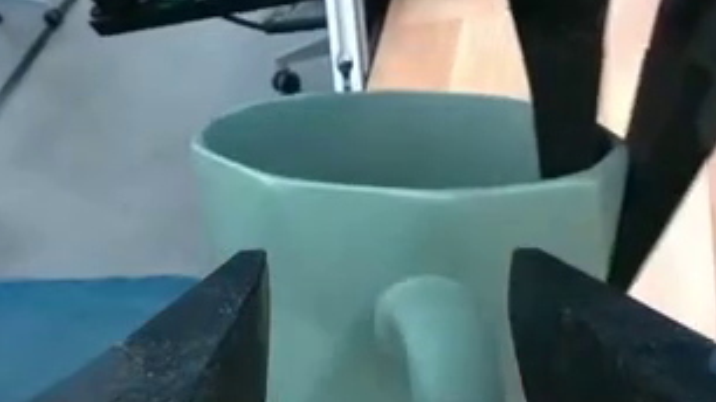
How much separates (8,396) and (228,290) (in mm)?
510

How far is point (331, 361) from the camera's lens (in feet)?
0.444

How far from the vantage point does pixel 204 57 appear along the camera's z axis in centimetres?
160.0

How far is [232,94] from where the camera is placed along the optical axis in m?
1.479

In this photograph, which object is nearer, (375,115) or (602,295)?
(602,295)

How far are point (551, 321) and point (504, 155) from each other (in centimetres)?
9.8

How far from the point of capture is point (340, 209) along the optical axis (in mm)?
126

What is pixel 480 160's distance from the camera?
19.1cm

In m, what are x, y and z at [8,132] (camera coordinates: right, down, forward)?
(-0.795, -0.157, 1.696)

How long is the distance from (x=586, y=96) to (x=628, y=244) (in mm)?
31

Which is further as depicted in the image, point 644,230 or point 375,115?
point 375,115

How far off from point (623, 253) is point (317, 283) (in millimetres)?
66

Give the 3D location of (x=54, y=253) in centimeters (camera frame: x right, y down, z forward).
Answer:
(-54.9, 9.4, 137.1)

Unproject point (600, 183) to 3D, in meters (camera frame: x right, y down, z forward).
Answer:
(0.044, -0.003, 0.140)

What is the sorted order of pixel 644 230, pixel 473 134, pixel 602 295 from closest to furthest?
pixel 602 295 < pixel 644 230 < pixel 473 134

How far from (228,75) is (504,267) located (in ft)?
4.748

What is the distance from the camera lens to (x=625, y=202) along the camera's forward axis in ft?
0.503

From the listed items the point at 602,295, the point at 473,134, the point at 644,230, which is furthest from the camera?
the point at 473,134

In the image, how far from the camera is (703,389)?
0.225 feet

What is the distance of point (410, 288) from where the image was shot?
0.127 metres

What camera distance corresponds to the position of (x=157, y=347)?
2.95 inches

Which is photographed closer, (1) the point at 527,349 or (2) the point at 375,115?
(1) the point at 527,349

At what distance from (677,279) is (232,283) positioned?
29.9 cm
